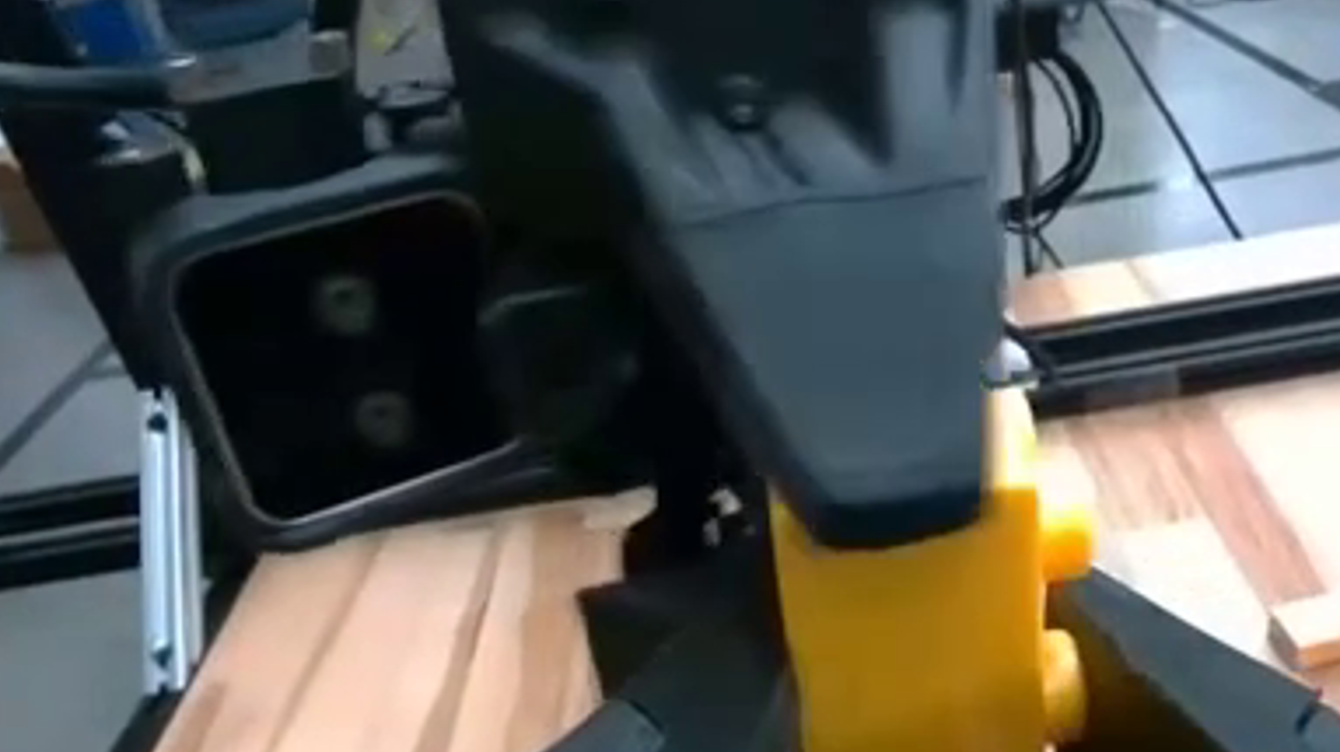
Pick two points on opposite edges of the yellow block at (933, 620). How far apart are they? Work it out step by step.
Real size ~ 2.0 cm
Endpoints: (784, 641), (1044, 606)
Size in pixels = sqrt((1044 - 784)**2 + (641 - 606)**2) = 262 px
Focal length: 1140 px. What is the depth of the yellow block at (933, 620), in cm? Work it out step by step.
Distance = focal length * real size / size in pixels = 1140 * 2.0 / 262 = 8.7 cm
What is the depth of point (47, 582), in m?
0.637
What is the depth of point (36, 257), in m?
3.471
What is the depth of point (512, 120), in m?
0.119
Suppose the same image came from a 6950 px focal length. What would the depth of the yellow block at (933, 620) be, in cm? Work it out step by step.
Distance = focal length * real size / size in pixels = 6950 * 2.0 / 262 = 53.1 cm
